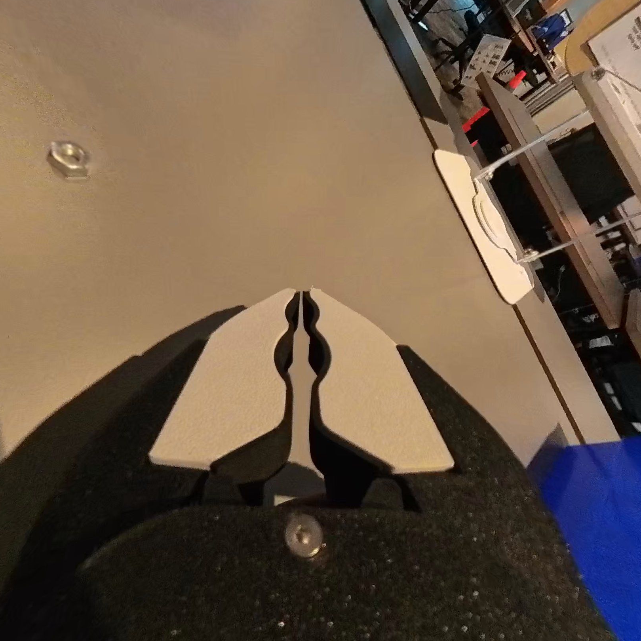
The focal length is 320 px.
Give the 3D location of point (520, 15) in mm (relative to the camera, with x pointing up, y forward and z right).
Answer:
(3307, 3494, 2138)

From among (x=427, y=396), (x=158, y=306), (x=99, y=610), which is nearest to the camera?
(x=99, y=610)

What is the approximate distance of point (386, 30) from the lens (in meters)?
0.473

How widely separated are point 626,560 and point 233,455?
0.878 feet

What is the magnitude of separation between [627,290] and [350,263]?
239.9 centimetres

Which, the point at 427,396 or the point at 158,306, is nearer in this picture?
the point at 427,396

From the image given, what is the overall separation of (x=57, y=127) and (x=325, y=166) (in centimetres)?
17.9

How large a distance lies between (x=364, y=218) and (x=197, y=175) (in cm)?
14.5

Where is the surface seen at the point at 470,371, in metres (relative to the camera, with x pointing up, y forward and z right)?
(-0.046, 0.306, 0.136)

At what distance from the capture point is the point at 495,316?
15.10 inches

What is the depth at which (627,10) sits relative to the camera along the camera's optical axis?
0.368 metres

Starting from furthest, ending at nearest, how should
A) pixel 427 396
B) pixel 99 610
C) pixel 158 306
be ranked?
pixel 158 306 → pixel 427 396 → pixel 99 610

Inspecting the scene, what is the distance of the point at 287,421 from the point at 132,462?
3.2cm

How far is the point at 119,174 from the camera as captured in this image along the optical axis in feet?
0.477

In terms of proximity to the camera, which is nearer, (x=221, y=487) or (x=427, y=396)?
(x=221, y=487)

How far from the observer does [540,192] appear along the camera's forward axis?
1396mm

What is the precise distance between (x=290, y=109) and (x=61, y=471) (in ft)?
0.904

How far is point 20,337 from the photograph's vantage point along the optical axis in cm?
10.5

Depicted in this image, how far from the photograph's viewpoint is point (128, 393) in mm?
122

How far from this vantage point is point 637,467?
0.295m

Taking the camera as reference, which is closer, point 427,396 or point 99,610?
point 99,610

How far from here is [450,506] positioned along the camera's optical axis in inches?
2.30

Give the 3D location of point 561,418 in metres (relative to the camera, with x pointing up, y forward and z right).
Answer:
(-0.117, 0.411, 0.288)
